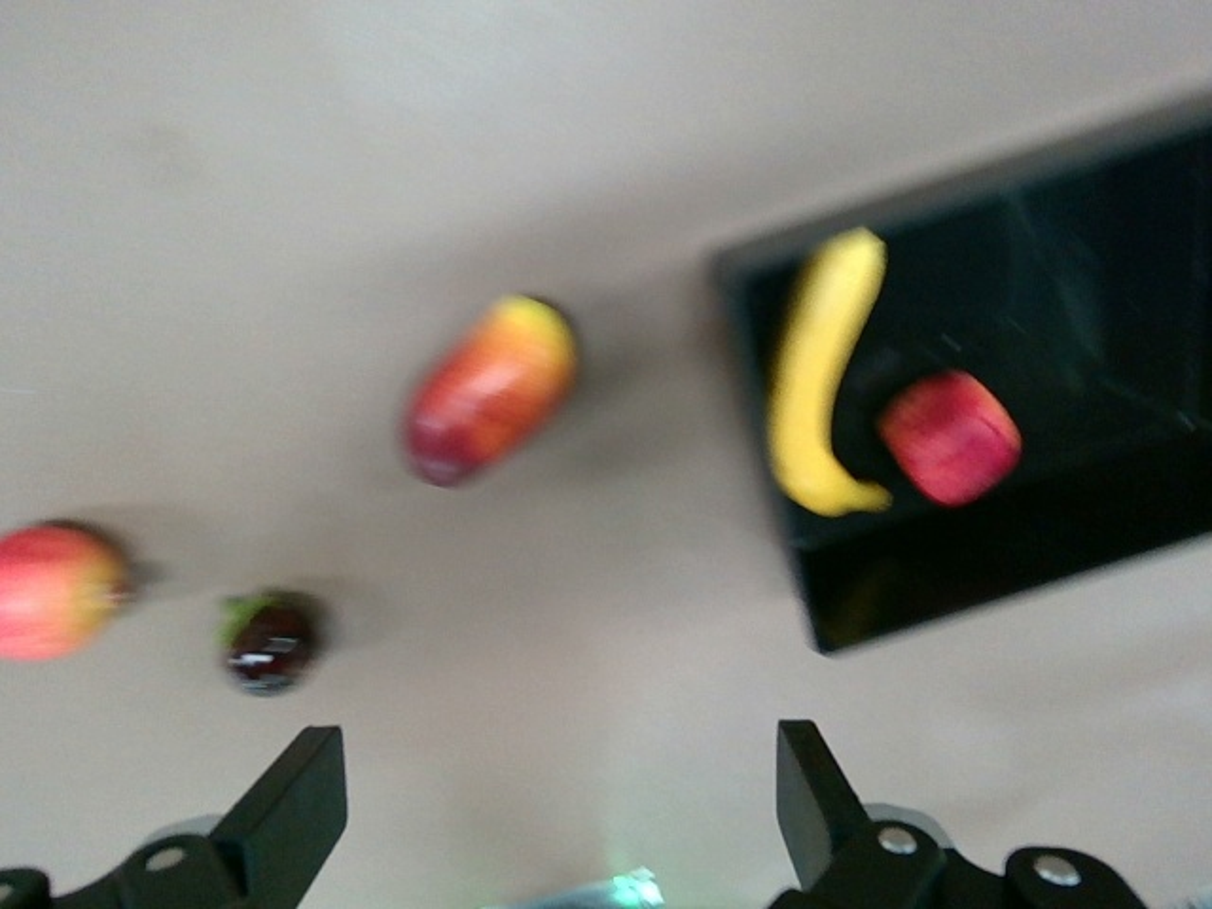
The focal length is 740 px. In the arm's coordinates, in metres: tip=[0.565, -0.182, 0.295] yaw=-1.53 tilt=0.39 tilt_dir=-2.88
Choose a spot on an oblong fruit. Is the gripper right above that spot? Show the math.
Oblong fruit: at (491, 389)
Where the gripper would land: (547, 355)
Error right in the picture ≈ -0.032 m
Error up in the picture ≈ -0.013 m
Picture right, in the arm's axes = (cos(yaw), sin(yaw)) = (cos(-1.53), sin(-1.53)) = (0.041, -0.999)
Picture up, in the arm's axes = (-sin(yaw), cos(yaw)) = (0.999, 0.041)
Move = error right × picture right + error up × picture up = -0.032 × (0.041, -0.999) + (-0.013) × (0.999, 0.041) = (-0.014, 0.031) m
Target = tip + move = (0.565, -0.182) + (-0.014, 0.031) = (0.551, -0.151) m
Length of the move = √((-0.014)² + 0.031²) = 0.034 m
Lined up (within 0.02 m)? 0.034 ≥ 0.02, so no
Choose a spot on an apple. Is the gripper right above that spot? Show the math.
Apple: at (951, 436)
Where the gripper would land: (547, 355)
Error right in the picture ≈ 0.243 m
Error up in the picture ≈ -0.062 m
Picture right, in the arm's axes = (cos(yaw), sin(yaw)) = (cos(-1.53), sin(-1.53)) = (0.041, -0.999)
Picture up, in the arm's axes = (-sin(yaw), cos(yaw)) = (0.999, 0.041)
Move = error right × picture right + error up × picture up = 0.243 × (0.041, -0.999) + (-0.062) × (0.999, 0.041) = (-0.052, -0.245) m
Target = tip + move = (0.565, -0.182) + (-0.052, -0.245) = (0.513, -0.427) m
Length of the move = √((-0.052)² + (-0.245)²) = 0.250 m
Lined up (within 0.02 m)? 0.250 ≥ 0.02, so no
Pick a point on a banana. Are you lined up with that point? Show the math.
Banana: at (820, 370)
Where the gripper would land: (547, 355)
Error right in the picture ≈ 0.158 m
Error up in the picture ≈ -0.018 m
Picture right, in the arm's axes = (cos(yaw), sin(yaw)) = (cos(-1.53), sin(-1.53)) = (0.041, -0.999)
Picture up, in the arm's axes = (-sin(yaw), cos(yaw)) = (0.999, 0.041)
Move = error right × picture right + error up × picture up = 0.158 × (0.041, -0.999) + (-0.018) × (0.999, 0.041) = (-0.012, -0.159) m
Target = tip + move = (0.565, -0.182) + (-0.012, -0.159) = (0.553, -0.341) m
Length of the move = √((-0.012)² + (-0.159)²) = 0.159 m
Lined up (within 0.02 m)? 0.159 ≥ 0.02, so no
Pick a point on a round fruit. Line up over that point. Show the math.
Round fruit: at (57, 593)
Where the gripper would land: (547, 355)
Error right in the picture ≈ -0.290 m
Error up in the picture ≈ -0.121 m
Picture right, in the arm's axes = (cos(yaw), sin(yaw)) = (cos(-1.53), sin(-1.53)) = (0.041, -0.999)
Picture up, in the arm's axes = (-sin(yaw), cos(yaw)) = (0.999, 0.041)
Move = error right × picture right + error up × picture up = -0.290 × (0.041, -0.999) + (-0.121) × (0.999, 0.041) = (-0.133, 0.285) m
Target = tip + move = (0.565, -0.182) + (-0.133, 0.285) = (0.432, 0.103) m
Length of the move = √((-0.133)² + 0.285²) = 0.315 m
Lined up before the move (within 0.02 m)? 0.315 ≥ 0.02, so no
